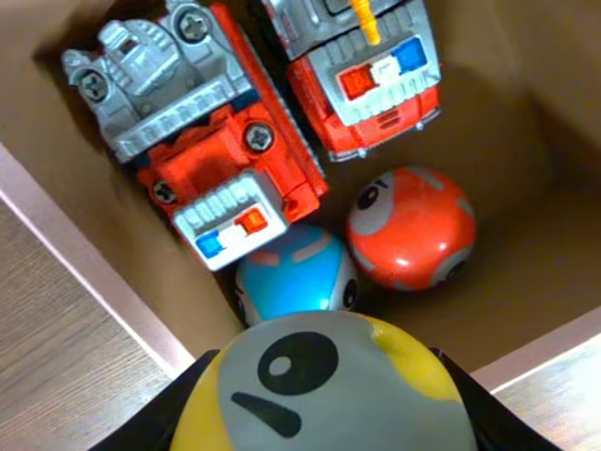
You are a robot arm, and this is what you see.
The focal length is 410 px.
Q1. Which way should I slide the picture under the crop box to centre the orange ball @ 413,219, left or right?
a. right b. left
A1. b

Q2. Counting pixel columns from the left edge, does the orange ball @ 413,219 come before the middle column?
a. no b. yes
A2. a

